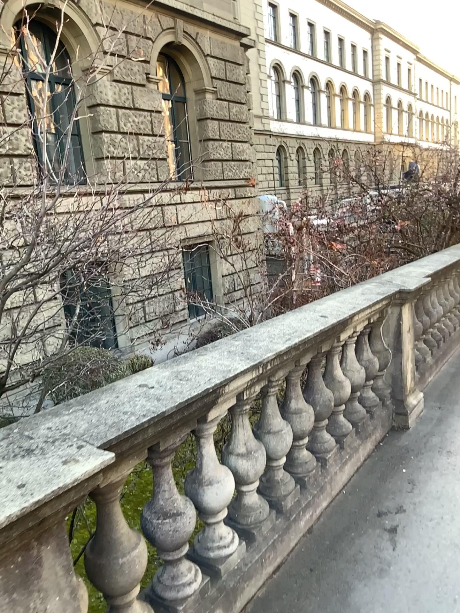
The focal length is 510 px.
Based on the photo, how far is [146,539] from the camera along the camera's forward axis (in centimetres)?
181

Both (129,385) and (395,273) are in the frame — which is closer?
(129,385)

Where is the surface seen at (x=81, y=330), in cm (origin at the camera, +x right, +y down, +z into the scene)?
(-64, 13, 222)

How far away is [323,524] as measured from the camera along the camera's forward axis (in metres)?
2.63

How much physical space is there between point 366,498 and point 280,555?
74 centimetres

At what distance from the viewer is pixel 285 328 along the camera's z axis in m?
2.40

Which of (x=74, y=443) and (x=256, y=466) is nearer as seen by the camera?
(x=74, y=443)

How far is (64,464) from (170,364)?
78 centimetres

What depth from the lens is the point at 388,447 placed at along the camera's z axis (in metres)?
3.41

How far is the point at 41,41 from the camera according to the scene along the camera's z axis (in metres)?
1.52

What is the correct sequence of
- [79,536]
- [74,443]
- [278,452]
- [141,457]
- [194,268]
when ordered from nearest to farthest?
[74,443] → [141,457] → [79,536] → [278,452] → [194,268]

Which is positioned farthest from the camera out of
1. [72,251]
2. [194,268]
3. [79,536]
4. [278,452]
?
[194,268]

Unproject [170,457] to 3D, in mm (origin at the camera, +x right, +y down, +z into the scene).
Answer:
(-215, 577, 1859)

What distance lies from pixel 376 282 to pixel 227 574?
6.87 ft

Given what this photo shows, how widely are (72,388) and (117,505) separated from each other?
498 mm

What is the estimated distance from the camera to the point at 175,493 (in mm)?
1867

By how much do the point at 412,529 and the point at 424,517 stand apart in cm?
13

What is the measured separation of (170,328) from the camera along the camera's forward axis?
2668mm

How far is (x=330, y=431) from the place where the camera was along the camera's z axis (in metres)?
2.90

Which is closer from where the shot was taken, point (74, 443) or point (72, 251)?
point (74, 443)

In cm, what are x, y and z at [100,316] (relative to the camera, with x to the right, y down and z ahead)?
(-56, 7, 221)

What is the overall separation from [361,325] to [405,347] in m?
0.66

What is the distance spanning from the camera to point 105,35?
1926 mm
